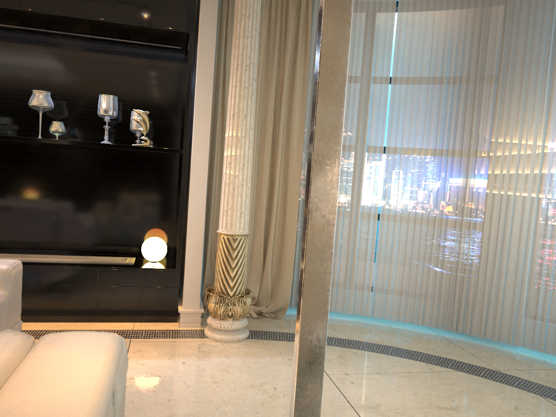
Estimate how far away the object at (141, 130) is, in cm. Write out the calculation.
Opposite edges: (139, 109), (141, 146)
True span ≈ 29.8 cm
Apparent span = √((141 − 139)² + (146 − 109)²) = 37 px
Focal length ≈ 480 px
Depth = focal length × true span ÷ apparent span = 480 × 29.8 ÷ 37 = 386.6 cm
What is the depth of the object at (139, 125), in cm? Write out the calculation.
Opposite edges: (138, 109), (141, 145)
True span ≈ 31.1 cm
Apparent span = √((141 − 138)² + (145 − 109)²) = 36 px
Depth = focal length × true span ÷ apparent span = 480 × 31.1 ÷ 36 = 414.7 cm
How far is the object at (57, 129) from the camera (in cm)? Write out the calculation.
Opposite edges: (57, 121), (57, 139)
True span ≈ 14.8 cm
Apparent span = 139 − 121 = 18 px
Depth = focal length × true span ÷ apparent span = 480 × 14.8 ÷ 18 = 394.7 cm
